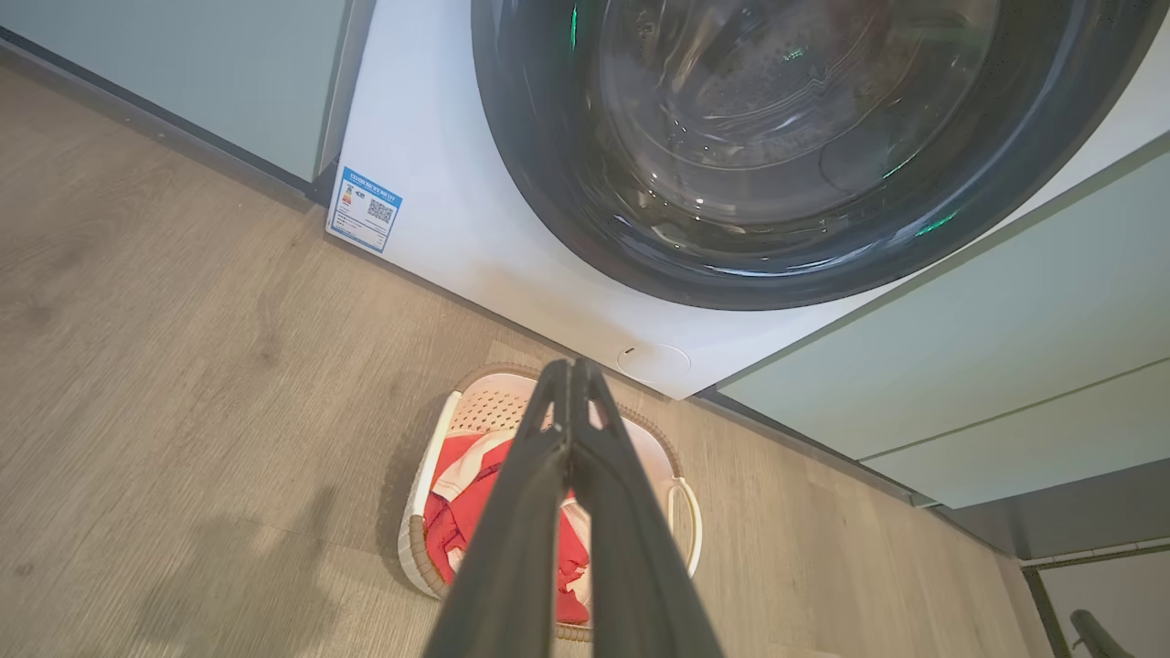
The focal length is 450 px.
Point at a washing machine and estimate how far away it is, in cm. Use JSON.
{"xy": [668, 172], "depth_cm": 42.9}
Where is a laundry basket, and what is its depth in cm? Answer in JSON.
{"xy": [485, 405], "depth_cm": 51.3}
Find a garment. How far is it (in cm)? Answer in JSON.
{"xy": [473, 453], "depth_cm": 50.1}
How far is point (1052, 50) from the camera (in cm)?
29.7
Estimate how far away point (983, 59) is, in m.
0.33
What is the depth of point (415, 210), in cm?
51.3
